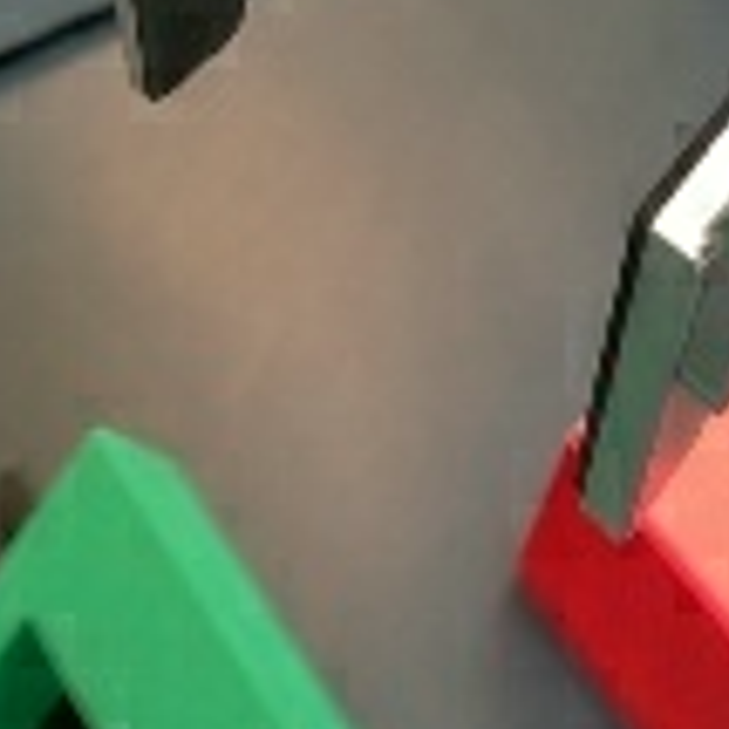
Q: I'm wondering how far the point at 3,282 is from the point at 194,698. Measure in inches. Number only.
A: 7.2
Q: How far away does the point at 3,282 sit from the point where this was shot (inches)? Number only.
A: 13.0
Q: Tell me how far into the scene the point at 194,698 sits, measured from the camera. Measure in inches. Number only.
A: 7.1
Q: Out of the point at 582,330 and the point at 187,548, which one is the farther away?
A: point at 582,330
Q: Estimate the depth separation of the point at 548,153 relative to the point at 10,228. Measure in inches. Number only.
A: 2.9
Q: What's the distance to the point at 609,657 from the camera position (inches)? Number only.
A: 11.5
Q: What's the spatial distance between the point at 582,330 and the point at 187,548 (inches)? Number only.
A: 8.3
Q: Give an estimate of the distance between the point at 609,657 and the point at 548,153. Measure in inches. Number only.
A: 6.8
